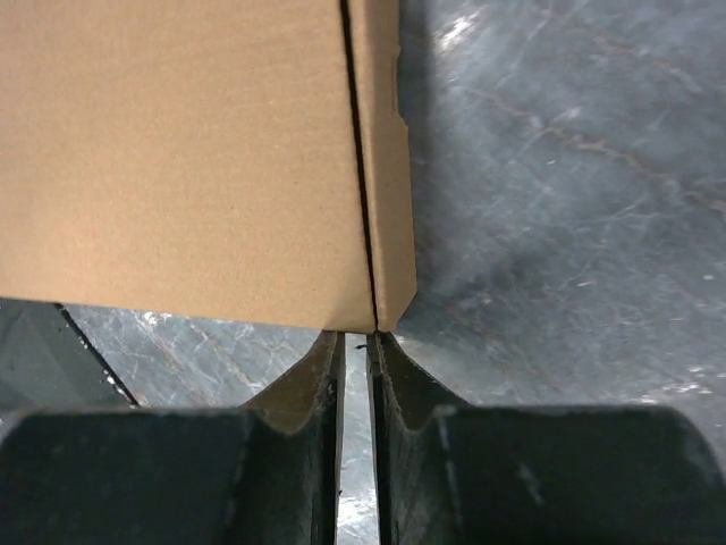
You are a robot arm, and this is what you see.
measured depth of the express box at (182,148) - 0.121 meters
the surface at (69,399)-the surface at (297,217) closer to camera - The surface at (297,217)
front-most of the surface at (81,287), the surface at (521,208) - The surface at (521,208)
